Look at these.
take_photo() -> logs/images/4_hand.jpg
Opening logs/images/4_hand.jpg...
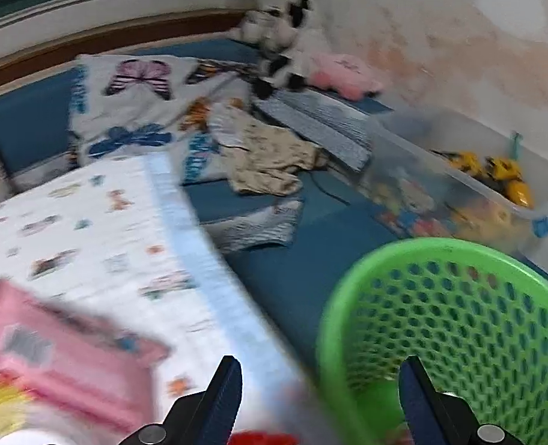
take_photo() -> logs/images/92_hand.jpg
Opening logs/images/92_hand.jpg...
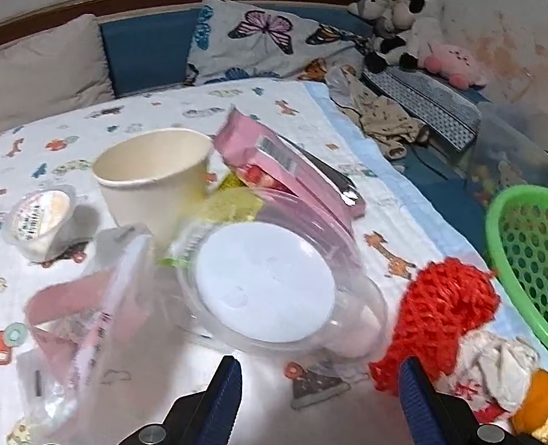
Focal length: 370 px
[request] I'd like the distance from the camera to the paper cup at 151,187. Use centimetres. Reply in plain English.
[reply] 19.1 centimeters.
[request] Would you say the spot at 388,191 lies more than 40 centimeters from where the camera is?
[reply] No
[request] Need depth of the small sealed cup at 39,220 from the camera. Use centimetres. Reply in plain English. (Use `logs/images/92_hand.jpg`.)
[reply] Depth: 25.5 centimeters.
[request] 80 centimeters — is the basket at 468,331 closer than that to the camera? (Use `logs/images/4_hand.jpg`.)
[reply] Yes
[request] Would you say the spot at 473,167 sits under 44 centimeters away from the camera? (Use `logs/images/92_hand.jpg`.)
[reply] No
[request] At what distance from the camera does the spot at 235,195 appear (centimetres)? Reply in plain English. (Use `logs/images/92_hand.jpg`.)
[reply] 22.2 centimeters.
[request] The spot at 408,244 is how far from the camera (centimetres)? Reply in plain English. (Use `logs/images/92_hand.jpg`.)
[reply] It's 28.2 centimeters away.
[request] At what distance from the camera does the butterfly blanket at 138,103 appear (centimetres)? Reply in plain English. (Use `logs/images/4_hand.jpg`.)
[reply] I'd say 102.8 centimeters.
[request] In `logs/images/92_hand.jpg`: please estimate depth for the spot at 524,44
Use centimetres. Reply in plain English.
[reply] I'd say 84.9 centimeters.
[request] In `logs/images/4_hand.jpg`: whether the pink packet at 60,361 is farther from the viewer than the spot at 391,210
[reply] No
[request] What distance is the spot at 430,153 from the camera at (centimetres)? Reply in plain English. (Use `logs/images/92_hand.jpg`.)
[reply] It's roughly 106.3 centimeters from the lens.
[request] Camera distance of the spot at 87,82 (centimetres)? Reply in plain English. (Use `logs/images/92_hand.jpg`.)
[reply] About 96.9 centimeters from the camera.
